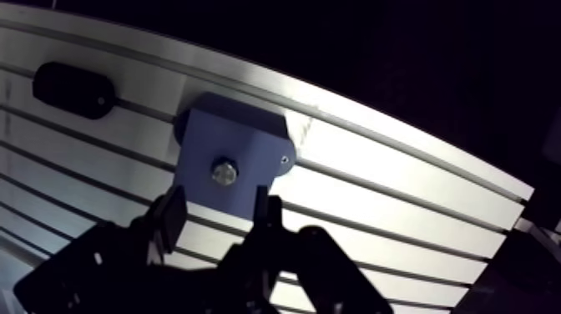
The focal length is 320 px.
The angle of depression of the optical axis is 69 degrees.
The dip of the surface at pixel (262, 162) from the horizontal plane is 0 degrees.
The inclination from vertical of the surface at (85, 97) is 83 degrees.
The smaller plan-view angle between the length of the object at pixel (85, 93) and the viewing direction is 66 degrees.
